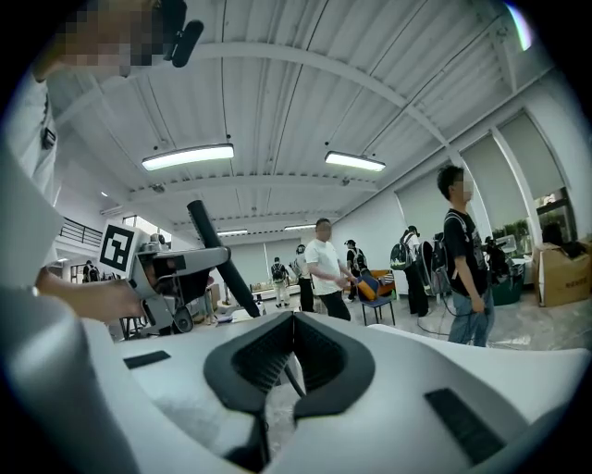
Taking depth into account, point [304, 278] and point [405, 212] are 282cm apart.
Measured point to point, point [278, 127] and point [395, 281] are 344cm apart.
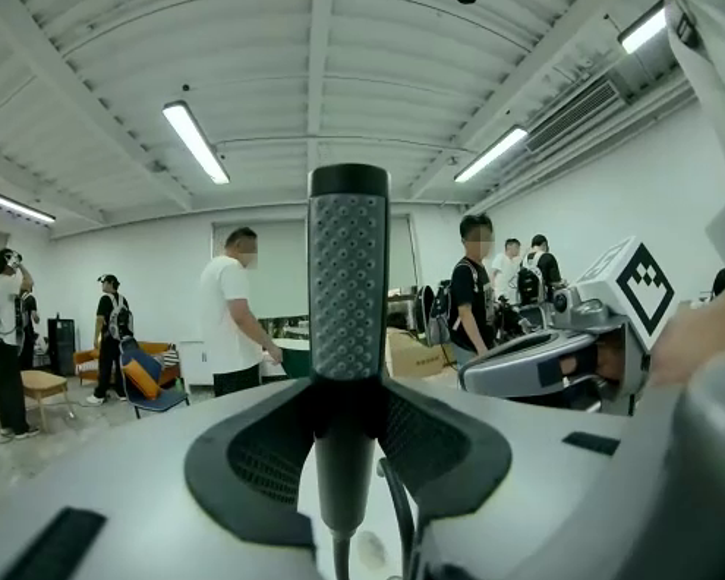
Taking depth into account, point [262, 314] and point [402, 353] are 206cm apart.
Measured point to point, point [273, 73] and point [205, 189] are 208cm apart.
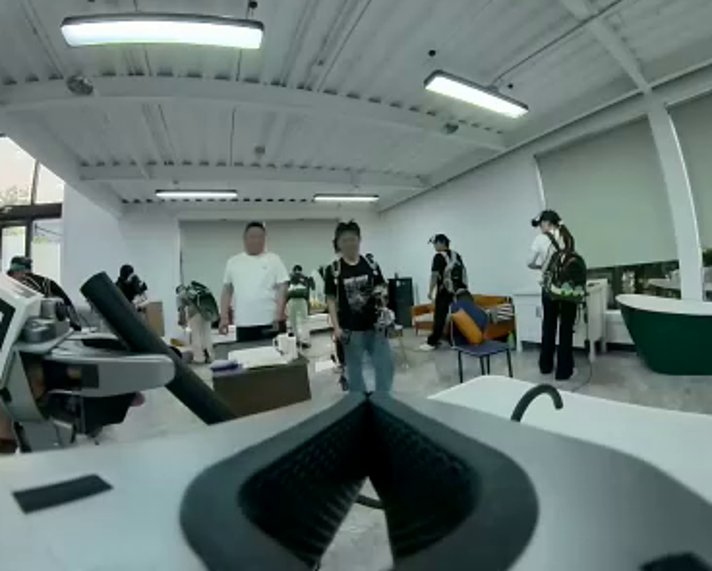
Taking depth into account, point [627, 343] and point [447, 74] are 312cm apart.
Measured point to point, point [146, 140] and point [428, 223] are 442cm apart.
